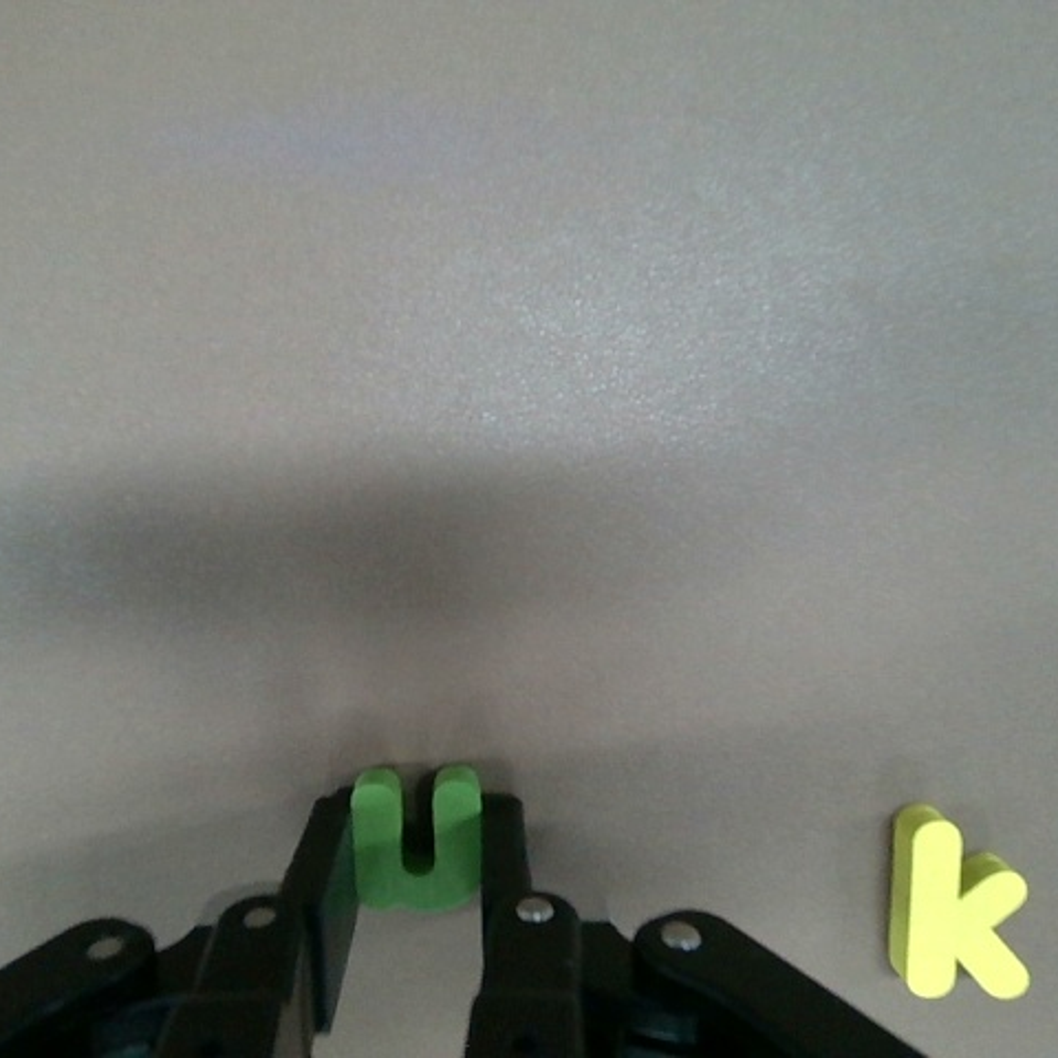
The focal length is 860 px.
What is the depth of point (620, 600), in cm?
15.3
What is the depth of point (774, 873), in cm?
15.8
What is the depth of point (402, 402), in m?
0.15
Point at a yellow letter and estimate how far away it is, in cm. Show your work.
Pixel: (953, 904)
Edge pixels: (889, 902), (1023, 902)
Apparent size = 1023 − 889 = 134 px
True size ≈ 2.2 cm
Depth = focal length × true size ÷ apparent size = 860 × 2.2 ÷ 134 = 14.1 cm
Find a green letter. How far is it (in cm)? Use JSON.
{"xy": [417, 884], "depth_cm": 14.9}
